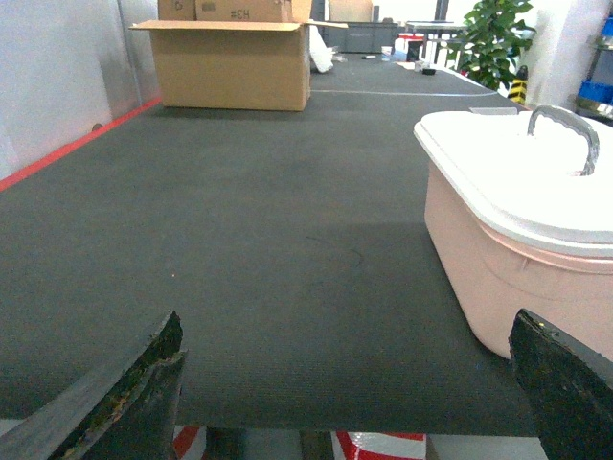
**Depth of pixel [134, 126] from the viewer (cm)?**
Roughly 105.4 cm

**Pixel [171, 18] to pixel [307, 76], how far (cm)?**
Roughly 44.5 cm

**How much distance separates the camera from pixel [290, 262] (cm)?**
Roughly 50.3 cm

